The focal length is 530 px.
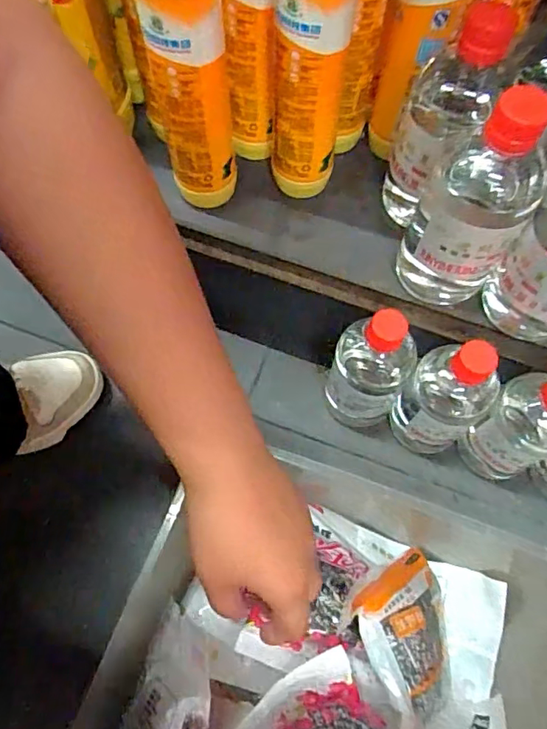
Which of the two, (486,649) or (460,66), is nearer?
(460,66)

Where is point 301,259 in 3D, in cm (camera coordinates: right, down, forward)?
(2.4, -9.0, 45.6)

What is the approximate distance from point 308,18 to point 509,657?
0.49 meters

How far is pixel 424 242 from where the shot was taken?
1.233 feet

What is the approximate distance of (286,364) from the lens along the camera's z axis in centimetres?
59.6

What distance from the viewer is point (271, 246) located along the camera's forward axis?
0.46 meters

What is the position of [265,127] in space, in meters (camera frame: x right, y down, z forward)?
(-0.007, -0.200, 0.450)

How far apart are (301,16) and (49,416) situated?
399 mm

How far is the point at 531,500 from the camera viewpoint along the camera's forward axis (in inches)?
21.17

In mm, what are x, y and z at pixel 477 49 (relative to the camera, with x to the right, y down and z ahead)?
(145, -224, 382)

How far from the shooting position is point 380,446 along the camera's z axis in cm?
55.6

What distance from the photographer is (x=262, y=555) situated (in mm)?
285

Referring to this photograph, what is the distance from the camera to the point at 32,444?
0.53m

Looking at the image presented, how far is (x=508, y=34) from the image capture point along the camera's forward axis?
0.38 m

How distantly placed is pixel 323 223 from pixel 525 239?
0.16 meters

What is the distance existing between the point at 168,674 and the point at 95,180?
32.7cm

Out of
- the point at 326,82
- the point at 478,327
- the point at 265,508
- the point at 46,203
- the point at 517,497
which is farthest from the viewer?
the point at 517,497

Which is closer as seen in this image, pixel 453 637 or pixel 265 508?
pixel 265 508

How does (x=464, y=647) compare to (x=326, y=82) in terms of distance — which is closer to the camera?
(x=326, y=82)

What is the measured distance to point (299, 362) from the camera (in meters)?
0.60

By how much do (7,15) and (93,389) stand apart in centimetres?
39.4

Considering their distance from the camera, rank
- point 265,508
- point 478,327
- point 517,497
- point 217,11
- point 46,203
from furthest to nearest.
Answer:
1. point 517,497
2. point 478,327
3. point 217,11
4. point 265,508
5. point 46,203

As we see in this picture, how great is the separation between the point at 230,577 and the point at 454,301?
27.7 centimetres
